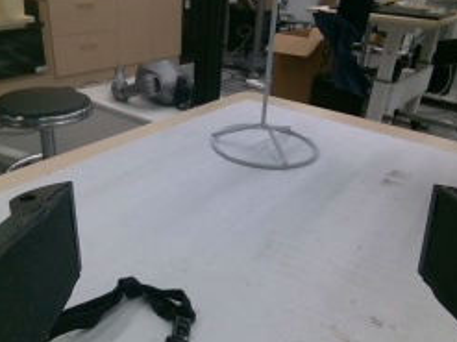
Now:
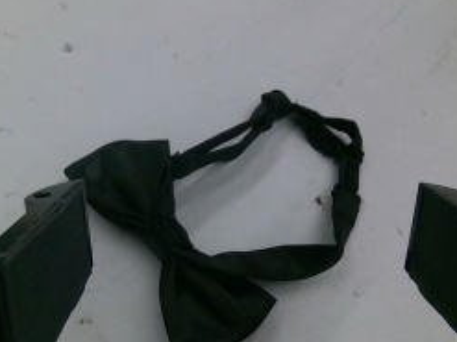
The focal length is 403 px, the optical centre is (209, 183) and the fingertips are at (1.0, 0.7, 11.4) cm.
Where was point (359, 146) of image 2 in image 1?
[188, 307]
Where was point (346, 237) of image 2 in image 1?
out of view
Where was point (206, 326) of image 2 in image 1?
out of view
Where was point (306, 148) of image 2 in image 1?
[152, 316]
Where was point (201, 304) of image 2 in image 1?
out of view
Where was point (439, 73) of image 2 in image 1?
[261, 257]
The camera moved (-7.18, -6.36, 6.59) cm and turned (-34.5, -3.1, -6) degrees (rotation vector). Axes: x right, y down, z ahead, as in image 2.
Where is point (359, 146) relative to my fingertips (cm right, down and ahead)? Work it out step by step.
In image 1: (188, 307)
Lens distortion: small
Without the rotation = (188, 307) rotated by (34.5, 3.1, 6) degrees = (211, 55)
Shift in x = 211 - 359 = -148 px
Pixels from centre = 211 - 209 = 2 px
Depth = (focal length * move right - pixels from centre * move ahead) / shift = (403 * (-7.18) - 2 * 6.59) / (-148) = (-2893.54 - 13.18) / (-148) = -2906.72 / (-148) = 19.6 cm
Right of the camera = (x - centre x) * depth / focal length = (359 - 209) * 19.6 / 403 = 7.3 cm
Down from the camera = (y - centre y) * depth / focal length = (146 - 183) * 19.6 / 403 = -1.8 cm
Offset = (right, down, depth) - fingertips = (7.3, -1.8, 19.6) - (1.0, 0.7, 11.4) = (6.3, -2.5, 8.2) cm
Between the fingers? no
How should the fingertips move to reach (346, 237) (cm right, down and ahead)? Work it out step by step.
In image 1: out of view, so can't triangulate
Depth ≈ 17.6 cm
Right of the camera = (x - centre x) * depth / focal length = (346 - 209) * 17.6 / 403 = 6.0 cm
Down from the camera = (y - centre y) * depth / focal length = (237 - 183) * 17.6 / 403 = 2.4 cm
Offset = (right, down, depth) - fingertips = (6.0, 2.4, 17.6) - (1.0, 0.7, 11.4) = (5.0, 1.7, 6.2) cm
Between the fingers? no
